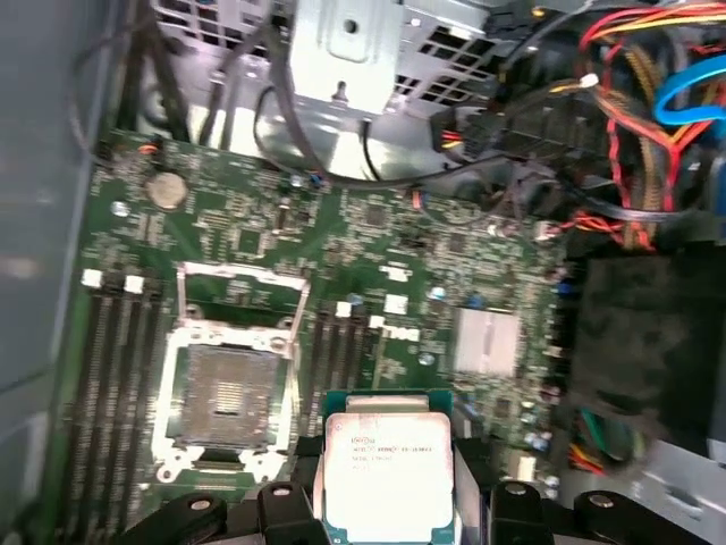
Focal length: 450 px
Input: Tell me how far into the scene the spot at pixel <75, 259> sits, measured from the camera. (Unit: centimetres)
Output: 24.2 centimetres
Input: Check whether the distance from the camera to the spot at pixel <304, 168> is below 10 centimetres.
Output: No
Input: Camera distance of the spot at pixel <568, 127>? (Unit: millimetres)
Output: 234 millimetres
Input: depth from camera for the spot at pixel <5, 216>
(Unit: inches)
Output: 6.8 inches
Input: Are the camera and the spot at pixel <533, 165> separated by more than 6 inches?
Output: Yes
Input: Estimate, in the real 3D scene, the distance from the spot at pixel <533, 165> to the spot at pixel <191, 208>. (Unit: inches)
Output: 8.1 inches
